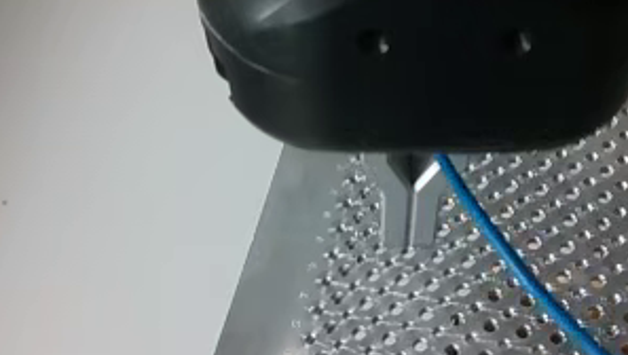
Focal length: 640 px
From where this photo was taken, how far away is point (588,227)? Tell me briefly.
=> The camera is 40.4 cm from point (588,227).
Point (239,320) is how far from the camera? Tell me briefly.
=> That's 43.1 cm.
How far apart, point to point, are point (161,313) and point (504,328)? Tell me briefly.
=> About 23.2 cm.
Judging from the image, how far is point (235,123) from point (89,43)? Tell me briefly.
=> I'd say 19.4 cm.
